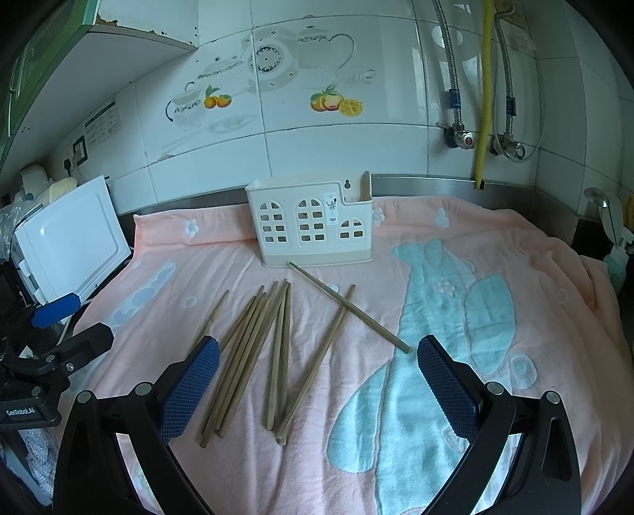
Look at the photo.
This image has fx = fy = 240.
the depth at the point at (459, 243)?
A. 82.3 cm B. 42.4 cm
B.
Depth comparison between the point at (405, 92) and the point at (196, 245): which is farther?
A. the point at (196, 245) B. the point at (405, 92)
A.
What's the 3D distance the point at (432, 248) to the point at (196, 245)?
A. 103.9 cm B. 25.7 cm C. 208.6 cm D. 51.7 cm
D.
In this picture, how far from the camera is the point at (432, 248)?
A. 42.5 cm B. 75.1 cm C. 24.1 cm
A.
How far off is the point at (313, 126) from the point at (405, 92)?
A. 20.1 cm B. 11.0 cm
A.
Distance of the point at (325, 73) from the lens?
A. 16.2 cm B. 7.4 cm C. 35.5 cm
C.
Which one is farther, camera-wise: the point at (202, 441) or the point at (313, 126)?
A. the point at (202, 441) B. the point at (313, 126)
B.
